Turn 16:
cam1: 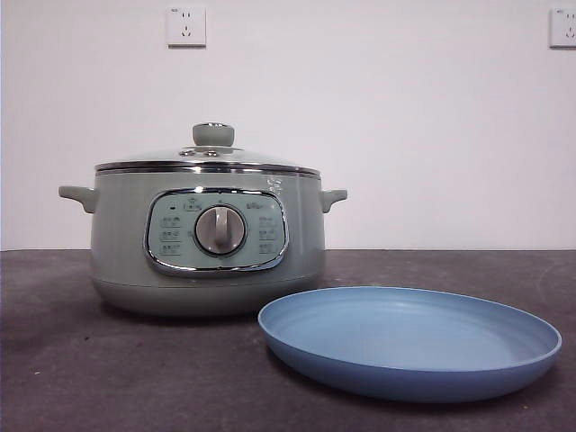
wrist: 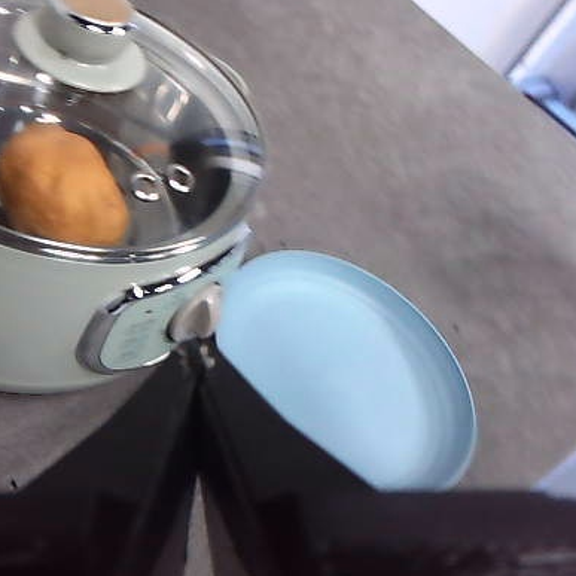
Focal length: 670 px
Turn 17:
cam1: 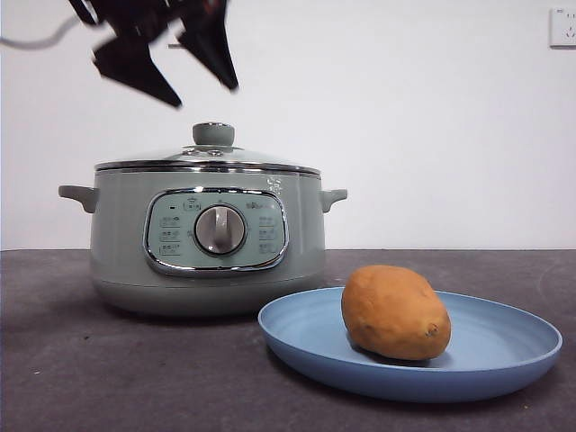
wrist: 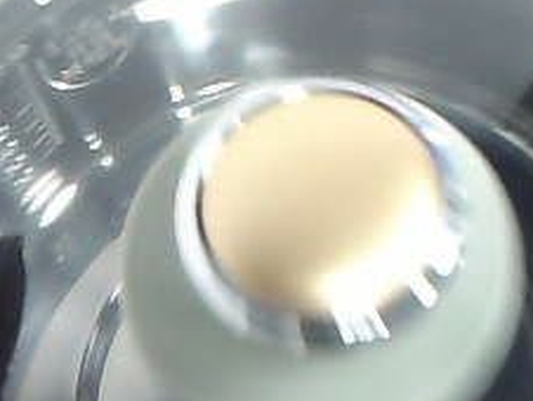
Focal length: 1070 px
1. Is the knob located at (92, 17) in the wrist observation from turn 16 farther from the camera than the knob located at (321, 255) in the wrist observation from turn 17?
yes
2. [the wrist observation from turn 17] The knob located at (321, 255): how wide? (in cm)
4
